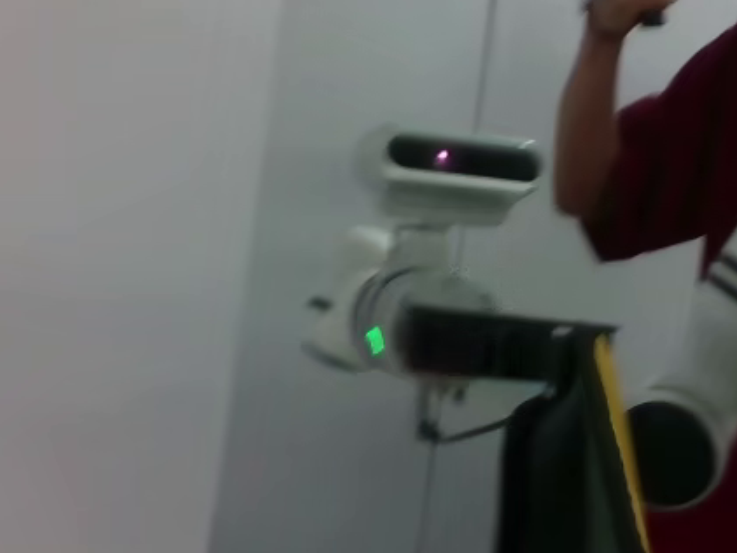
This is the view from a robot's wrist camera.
the depth at pixel (65, 231), in metres? Digits only. 0.83
Pixel (32, 130) vs pixel (533, 90): is the first one farther from the camera? Yes or no? No.
how far apart pixel (638, 275) and pixel (533, 90)
Give it in metres. Digits only. 0.32
